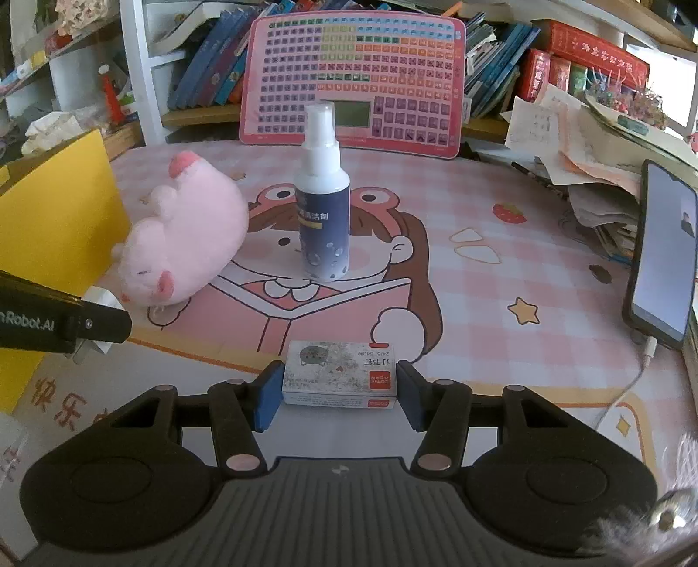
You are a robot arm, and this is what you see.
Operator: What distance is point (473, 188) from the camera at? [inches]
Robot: Approximately 13.2 inches.
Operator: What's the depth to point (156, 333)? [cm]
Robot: Approximately 19.6 centimeters.
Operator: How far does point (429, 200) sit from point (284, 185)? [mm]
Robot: Approximately 152 millimeters.
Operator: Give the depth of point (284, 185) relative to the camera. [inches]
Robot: Approximately 13.2 inches.
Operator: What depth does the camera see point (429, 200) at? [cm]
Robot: Approximately 30.9 centimeters.
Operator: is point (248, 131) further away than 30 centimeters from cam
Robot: Yes.
